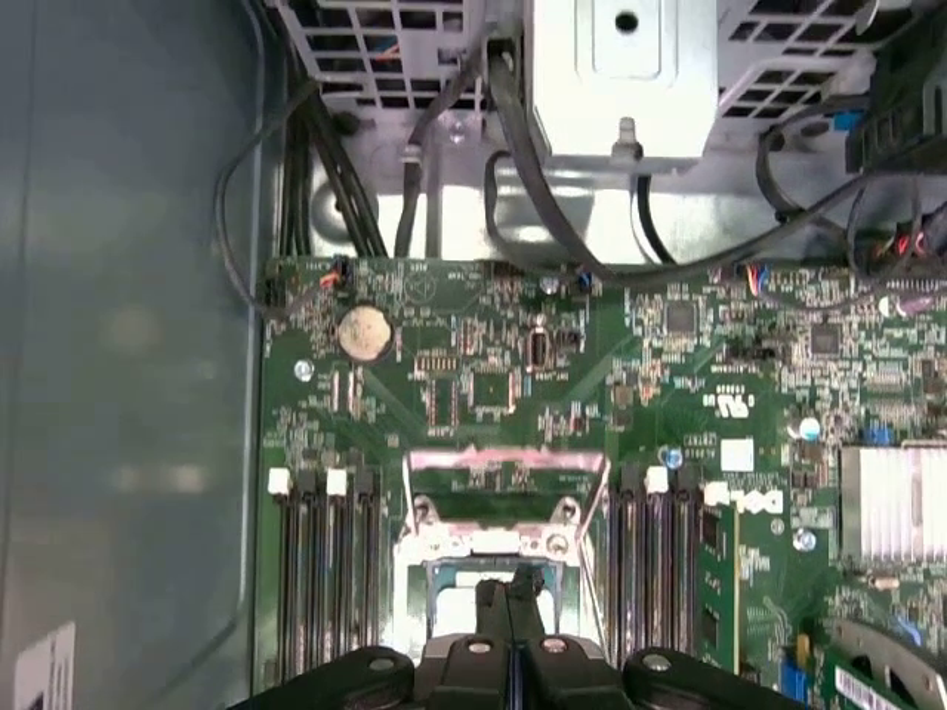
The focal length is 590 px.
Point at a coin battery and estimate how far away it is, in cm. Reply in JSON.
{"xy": [363, 333], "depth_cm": 22.3}
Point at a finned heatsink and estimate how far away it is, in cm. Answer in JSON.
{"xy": [891, 505], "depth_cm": 22.0}
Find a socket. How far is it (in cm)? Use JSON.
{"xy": [496, 511], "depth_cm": 22.6}
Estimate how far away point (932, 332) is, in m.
0.233
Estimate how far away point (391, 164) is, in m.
0.249
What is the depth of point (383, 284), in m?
0.230
